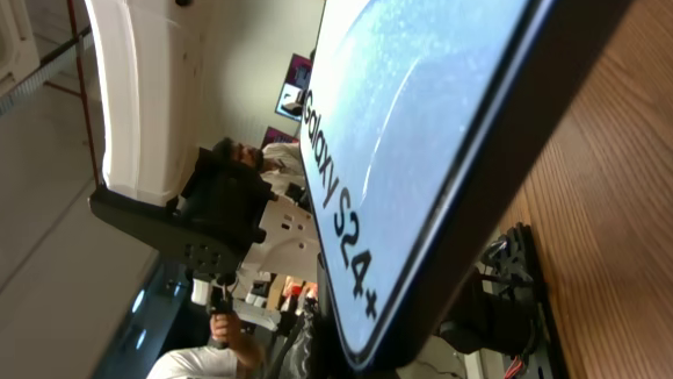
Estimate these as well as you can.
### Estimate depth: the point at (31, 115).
329.0 cm

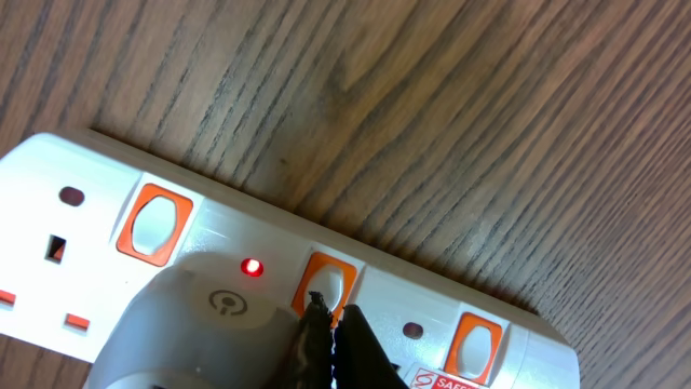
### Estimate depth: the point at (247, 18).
11.0 cm

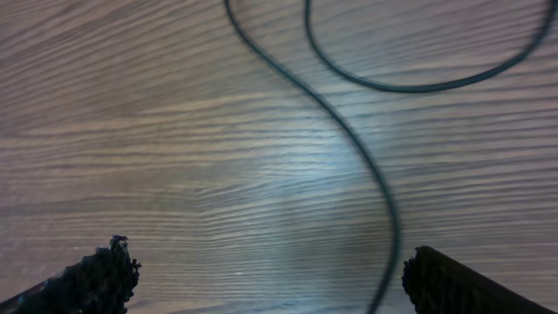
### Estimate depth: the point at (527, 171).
17.7 cm

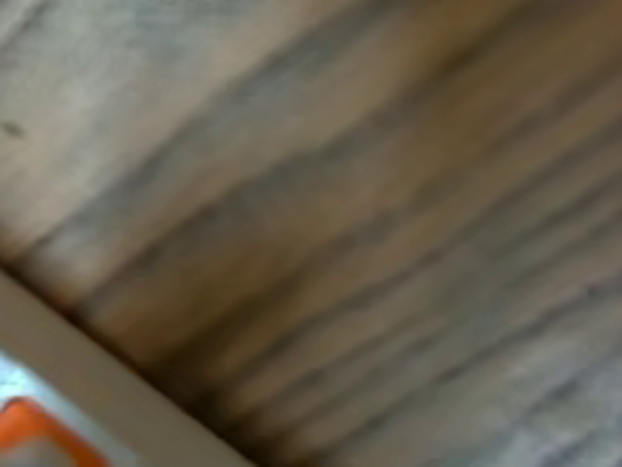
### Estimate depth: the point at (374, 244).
11.6 cm

